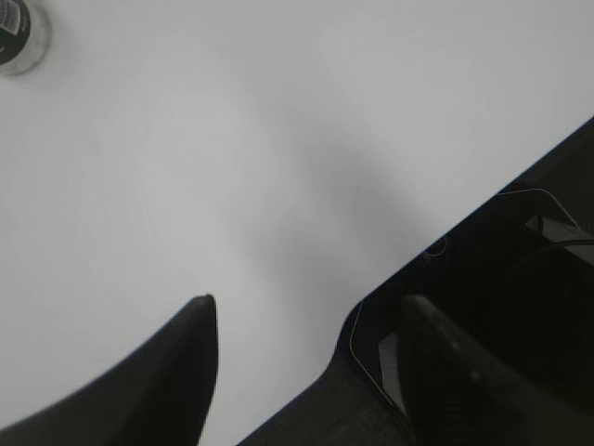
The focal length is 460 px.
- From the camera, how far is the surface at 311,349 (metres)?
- I'd say 0.333 m.
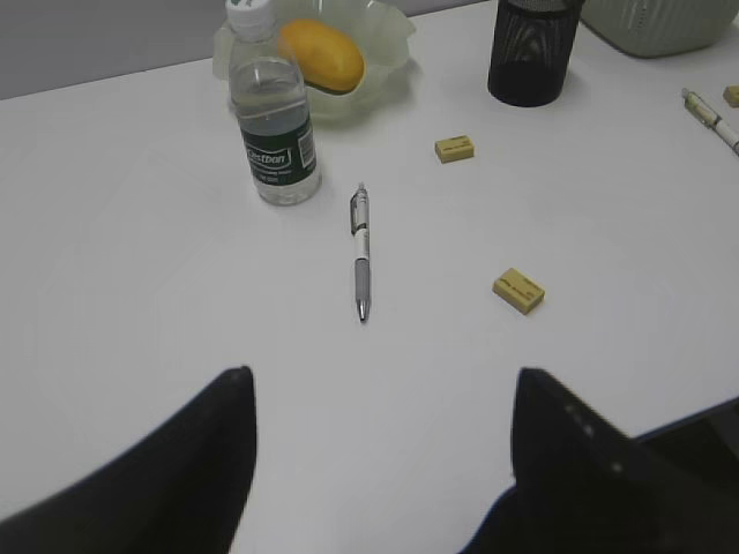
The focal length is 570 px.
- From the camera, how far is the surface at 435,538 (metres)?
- I'd say 0.325 m.
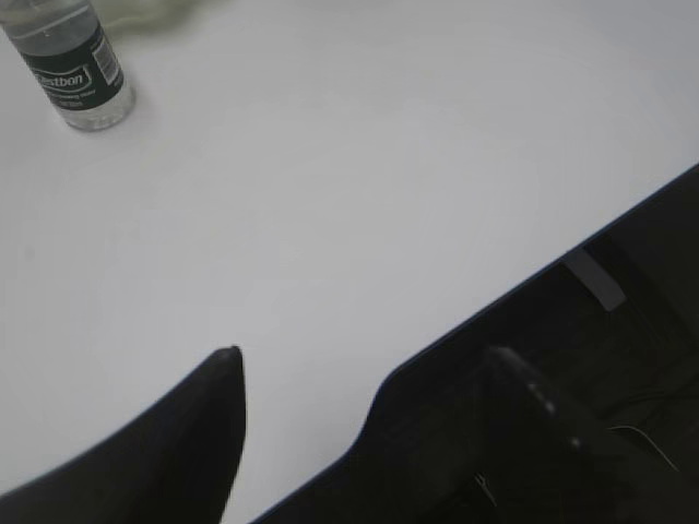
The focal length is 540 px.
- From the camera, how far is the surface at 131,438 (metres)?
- I'd say 0.081 m.
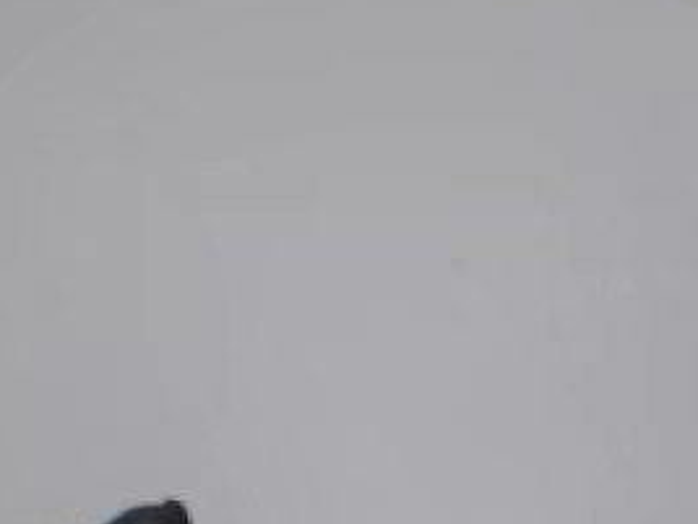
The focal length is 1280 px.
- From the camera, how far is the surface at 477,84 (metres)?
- I'd say 0.518 m.
